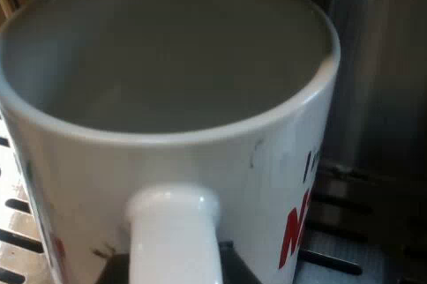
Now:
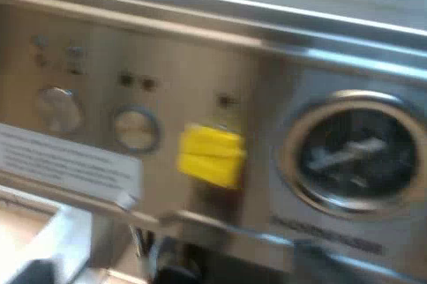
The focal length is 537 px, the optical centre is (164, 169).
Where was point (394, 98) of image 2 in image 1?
out of view
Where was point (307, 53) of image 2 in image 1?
out of view
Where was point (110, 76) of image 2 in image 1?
out of view
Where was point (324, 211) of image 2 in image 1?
out of view
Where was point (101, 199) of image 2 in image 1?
out of view
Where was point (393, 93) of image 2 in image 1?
out of view
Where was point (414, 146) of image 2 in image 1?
out of view
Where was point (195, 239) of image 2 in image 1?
out of view
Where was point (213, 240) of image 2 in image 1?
out of view
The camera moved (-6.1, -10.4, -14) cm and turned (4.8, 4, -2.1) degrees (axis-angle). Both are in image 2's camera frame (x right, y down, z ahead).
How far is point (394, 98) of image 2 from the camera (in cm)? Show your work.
Match in image 1: out of view, so can't triangulate
Depth ≈ 15.6 cm
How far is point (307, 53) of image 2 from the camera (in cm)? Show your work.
Match in image 1: out of view, so can't triangulate
Depth ≈ 15.7 cm
